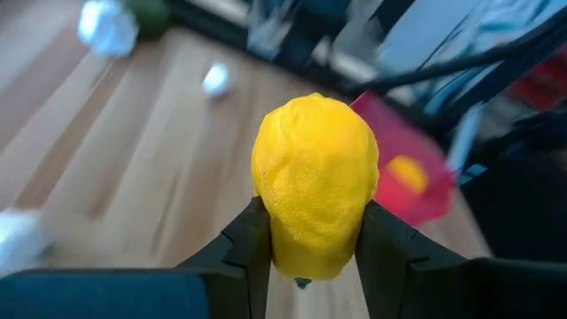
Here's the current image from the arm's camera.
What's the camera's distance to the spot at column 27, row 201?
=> 0.216 meters
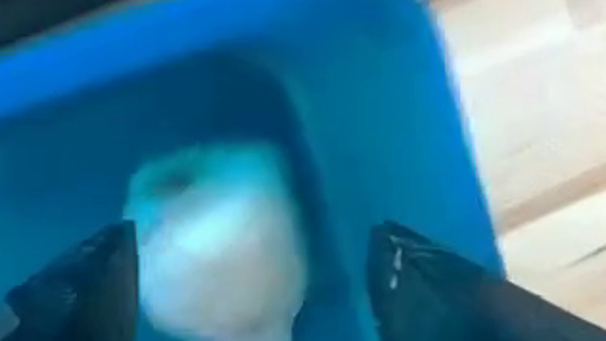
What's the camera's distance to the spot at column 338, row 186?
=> 0.161 meters
